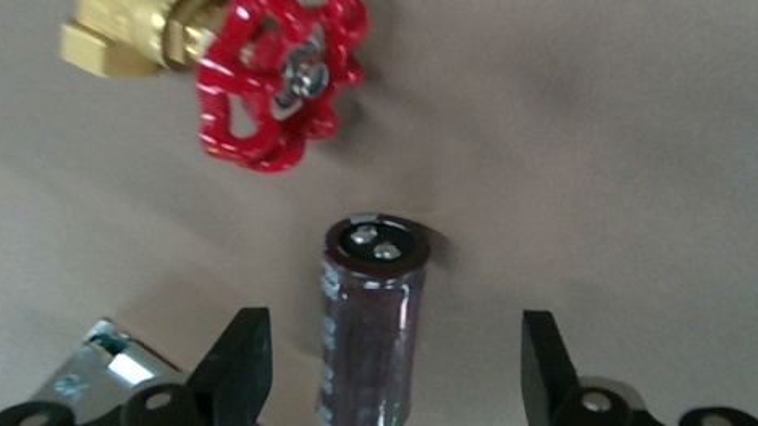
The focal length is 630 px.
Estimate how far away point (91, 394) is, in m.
0.203
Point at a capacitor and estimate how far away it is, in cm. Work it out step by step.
Location: (375, 252)
Edge pixels: (323, 322), (414, 333)
Apparent span = √((414 - 323)² + (333 - 322)²) = 92 px
Physical span ≈ 2.5 cm
Depth = focal length · physical span / apparent span = 630 · 2.5 / 92 = 17.1 cm
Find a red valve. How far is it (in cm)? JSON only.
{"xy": [278, 55], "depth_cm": 12.9}
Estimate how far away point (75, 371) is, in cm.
20.6
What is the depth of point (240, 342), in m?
0.137
